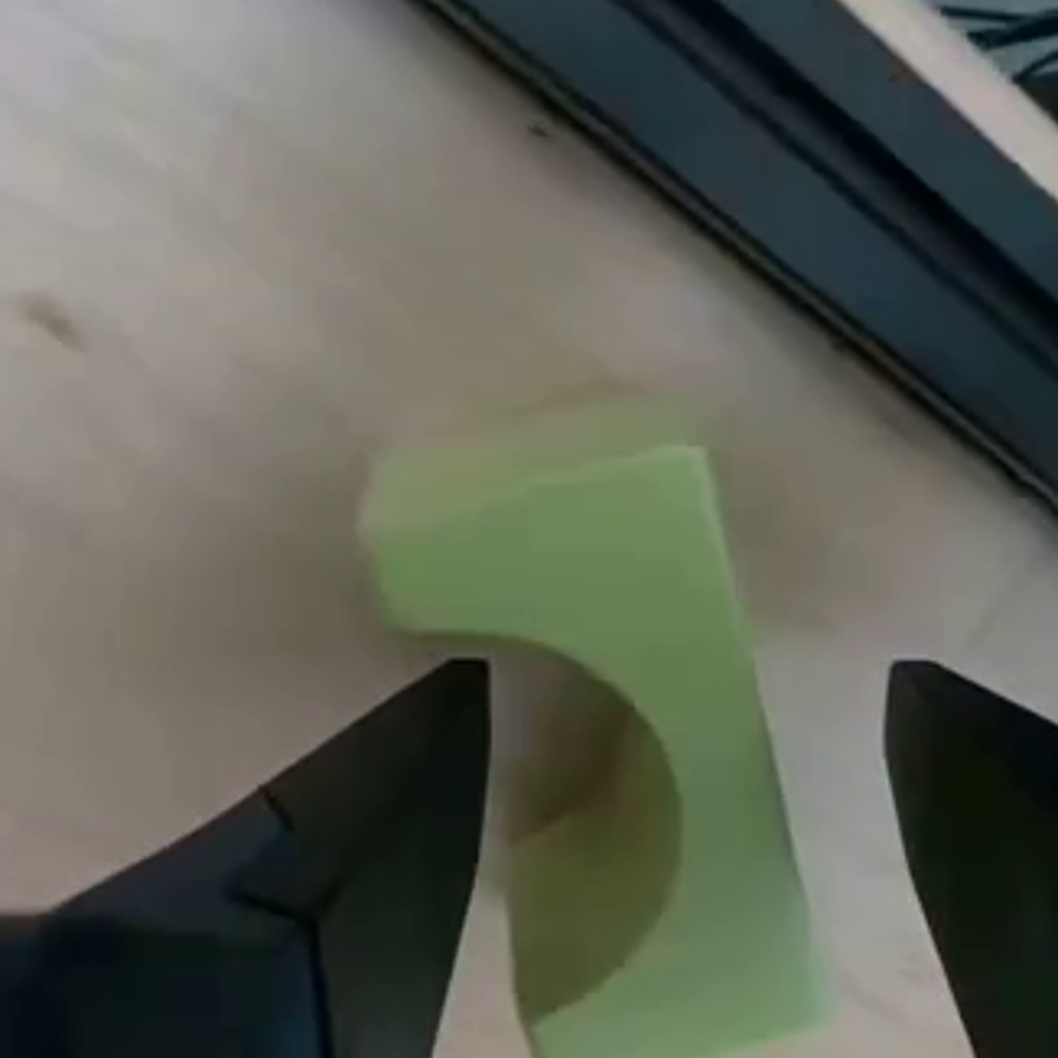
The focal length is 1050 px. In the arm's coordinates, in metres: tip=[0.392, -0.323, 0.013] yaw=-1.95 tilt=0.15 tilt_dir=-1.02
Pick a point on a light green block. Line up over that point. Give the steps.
Light green block: pixel (542, 532)
Where the gripper would land: (688, 694)
Offset right in the picture ≈ -0.015 m
Offset up in the picture ≈ 0.020 m
Picture right, in the arm's axes = (cos(yaw), sin(yaw)) = (cos(-1.95), sin(-1.95)) = (-0.370, -0.929)
Picture up, in the arm's axes = (-sin(yaw), cos(yaw)) = (0.929, -0.370)
Move = offset right * picture right + offset up * picture up = -0.015 * (-0.370, -0.929) + 0.020 * (0.929, -0.370) = (0.024, 0.007) m
New position = tip + move = (0.392, -0.323) + (0.024, 0.007) = (0.416, -0.316) m
Length of the move = sqrt(0.024^2 + 0.007^2) = 0.025 m
Lined up before the move (within 0.02 m)? 0.025 >= 0.02, so no
